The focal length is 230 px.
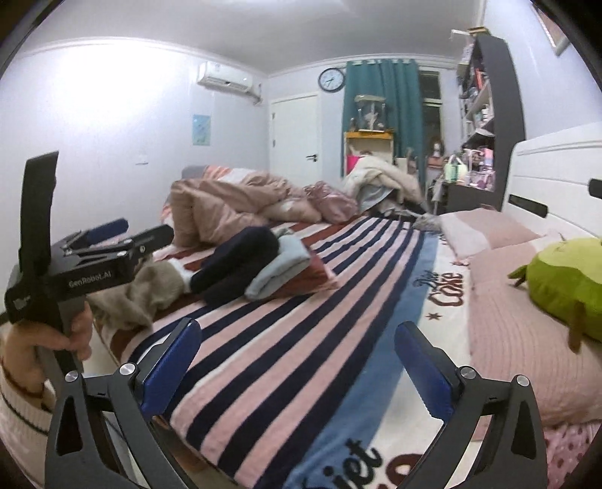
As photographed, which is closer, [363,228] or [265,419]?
[265,419]

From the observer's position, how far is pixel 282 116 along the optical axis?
326.6 centimetres

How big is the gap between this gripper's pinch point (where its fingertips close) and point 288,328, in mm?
335

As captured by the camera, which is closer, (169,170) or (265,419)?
(265,419)

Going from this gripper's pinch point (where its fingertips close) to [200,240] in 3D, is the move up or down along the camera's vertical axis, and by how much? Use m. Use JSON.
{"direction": "up", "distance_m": 0.097}

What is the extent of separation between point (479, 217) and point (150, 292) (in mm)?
1414

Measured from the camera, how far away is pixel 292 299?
1.811 ft

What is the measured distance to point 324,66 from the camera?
2.628 m

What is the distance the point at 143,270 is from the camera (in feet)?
1.511

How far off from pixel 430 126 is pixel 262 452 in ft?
11.239

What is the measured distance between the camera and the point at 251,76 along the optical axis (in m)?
2.661

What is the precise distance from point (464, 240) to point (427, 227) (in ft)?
1.163

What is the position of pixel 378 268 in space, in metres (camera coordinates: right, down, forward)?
(0.271, 0.040, 0.723)

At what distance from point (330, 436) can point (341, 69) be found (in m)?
3.814

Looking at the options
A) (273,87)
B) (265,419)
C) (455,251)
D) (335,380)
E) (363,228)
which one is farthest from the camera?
(273,87)

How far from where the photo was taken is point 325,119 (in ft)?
9.751

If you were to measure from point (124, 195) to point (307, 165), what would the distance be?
2.577m

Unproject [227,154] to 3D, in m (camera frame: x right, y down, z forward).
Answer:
(-0.942, -1.407, 2.903)

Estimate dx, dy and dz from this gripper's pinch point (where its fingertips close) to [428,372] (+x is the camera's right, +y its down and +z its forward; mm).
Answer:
(55, 12, -53)

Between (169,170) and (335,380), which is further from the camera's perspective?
(169,170)

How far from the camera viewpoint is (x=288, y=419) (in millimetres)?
252

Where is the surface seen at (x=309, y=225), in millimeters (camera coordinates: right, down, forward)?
(71, -155, 1196)

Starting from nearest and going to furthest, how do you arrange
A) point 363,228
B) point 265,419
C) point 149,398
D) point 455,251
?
point 149,398
point 265,419
point 455,251
point 363,228

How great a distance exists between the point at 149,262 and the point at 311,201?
2.990 feet

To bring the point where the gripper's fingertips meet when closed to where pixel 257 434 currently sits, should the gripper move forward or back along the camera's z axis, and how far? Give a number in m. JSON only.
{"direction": "forward", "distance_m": 0.098}

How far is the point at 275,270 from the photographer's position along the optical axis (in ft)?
1.731

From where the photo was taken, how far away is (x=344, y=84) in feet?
8.595
